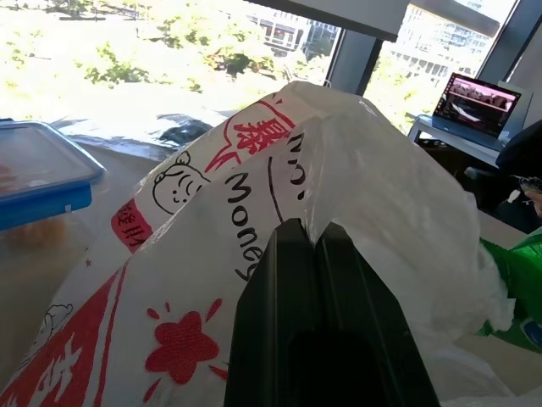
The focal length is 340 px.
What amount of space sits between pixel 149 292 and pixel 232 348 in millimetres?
60

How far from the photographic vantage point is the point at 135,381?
0.102 meters

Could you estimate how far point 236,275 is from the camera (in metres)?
0.111

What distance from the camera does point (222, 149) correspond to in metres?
0.173

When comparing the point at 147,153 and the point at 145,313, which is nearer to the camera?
the point at 145,313

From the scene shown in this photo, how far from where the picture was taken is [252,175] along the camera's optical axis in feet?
0.403

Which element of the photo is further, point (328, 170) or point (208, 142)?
point (208, 142)

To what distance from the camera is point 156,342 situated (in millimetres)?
105

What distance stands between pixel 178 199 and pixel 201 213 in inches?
2.06

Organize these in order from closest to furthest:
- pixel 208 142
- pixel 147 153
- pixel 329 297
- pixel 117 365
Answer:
pixel 329 297 < pixel 117 365 < pixel 208 142 < pixel 147 153

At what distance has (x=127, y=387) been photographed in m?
0.102

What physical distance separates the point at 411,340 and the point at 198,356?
66 mm

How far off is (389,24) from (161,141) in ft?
2.482

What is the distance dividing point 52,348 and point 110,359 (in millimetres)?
42

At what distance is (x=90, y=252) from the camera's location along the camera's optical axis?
0.613 feet

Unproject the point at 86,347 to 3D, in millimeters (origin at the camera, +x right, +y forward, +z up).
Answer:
(-65, 116, -50)

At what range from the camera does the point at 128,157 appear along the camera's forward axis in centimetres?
45.0

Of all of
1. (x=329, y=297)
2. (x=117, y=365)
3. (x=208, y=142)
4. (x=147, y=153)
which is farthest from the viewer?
(x=147, y=153)

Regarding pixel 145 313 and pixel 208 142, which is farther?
pixel 208 142

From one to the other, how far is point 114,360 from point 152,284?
0.086 feet

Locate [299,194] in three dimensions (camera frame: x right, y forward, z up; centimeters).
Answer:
(0.9, 11.3, 0.3)

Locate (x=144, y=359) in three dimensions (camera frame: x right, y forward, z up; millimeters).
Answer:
(-40, 104, -49)

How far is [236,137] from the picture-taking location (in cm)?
17.4
